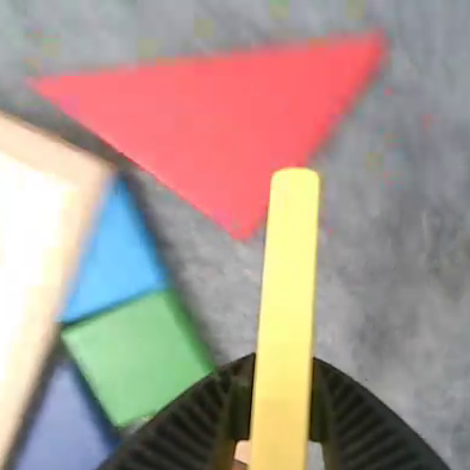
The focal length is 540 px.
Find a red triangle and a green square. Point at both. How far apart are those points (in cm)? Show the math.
Red triangle: pixel (211, 124), depth ≈ 15.1 cm
Green square: pixel (139, 353), depth ≈ 16.6 cm
Offset in the image plane ≈ 7.1 cm
Depth offset = 16.6 − 15.1 = 1.5 cm
Straight-line distance = √(offset in the image plane² + depth offset²) = √(7.1² + 1.5²) = 7.3 cm
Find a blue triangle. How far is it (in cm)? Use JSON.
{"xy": [121, 267], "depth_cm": 16.0}
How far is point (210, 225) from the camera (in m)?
0.167
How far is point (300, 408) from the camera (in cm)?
10.7
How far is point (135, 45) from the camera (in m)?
0.152
